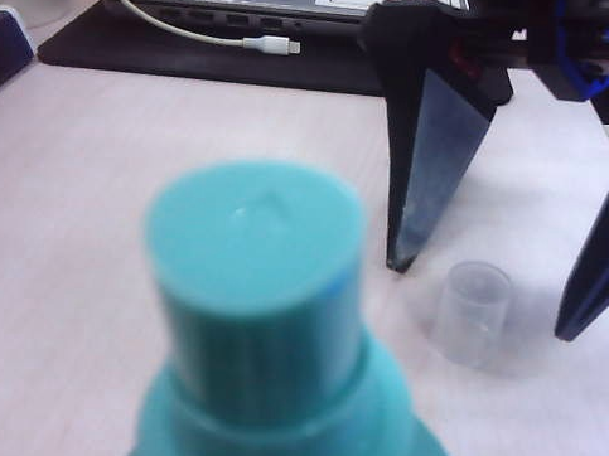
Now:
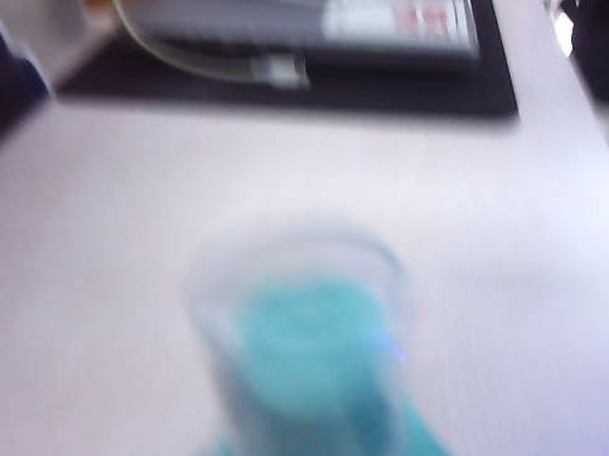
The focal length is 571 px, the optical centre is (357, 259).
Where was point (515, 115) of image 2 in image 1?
[505, 84]
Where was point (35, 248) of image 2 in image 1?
[21, 197]
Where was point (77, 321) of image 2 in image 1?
[66, 266]
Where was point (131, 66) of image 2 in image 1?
[119, 29]
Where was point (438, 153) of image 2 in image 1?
hidden
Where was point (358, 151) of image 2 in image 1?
[350, 114]
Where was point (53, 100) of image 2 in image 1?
[38, 59]
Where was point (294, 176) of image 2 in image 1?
[286, 136]
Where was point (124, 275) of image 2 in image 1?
[113, 223]
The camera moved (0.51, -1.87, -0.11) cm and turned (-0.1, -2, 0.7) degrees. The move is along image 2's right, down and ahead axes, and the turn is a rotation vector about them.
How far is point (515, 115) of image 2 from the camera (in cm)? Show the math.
In image 1: (505, 84)
Lens distortion: small
Without the rotation = (505, 84) rotated by (0.1, 2, -0.7) degrees = (524, 79)
Disparity in y = 79 - 115 = -36 px
Pixels from centre = 79 - 259 = -180 px
Depth = (focal length × move down - pixels from centre × move ahead) / disparity = (571 × (-1.87) - (-180) × (-0.11)) / (-36) = (-1067.77 - 19.8) / (-36) = -1087.57 / (-36) = 30.2 cm
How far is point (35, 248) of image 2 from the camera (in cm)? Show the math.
In image 1: (21, 197)
Lens distortion: small
Without the rotation = (21, 197) rotated by (0.1, 2, -0.7) degrees = (47, 201)
Disparity in y = 201 - 248 = -47 px
Pixels from centre = 201 - 259 = -58 px
Depth = (focal length × move down - pixels from centre × move ahead) / disparity = (571 × (-1.87) - (-58) × (-0.11)) / (-47) = (-1067.77 - 6.38) / (-47) = -1074.15 / (-47) = 22.9 cm
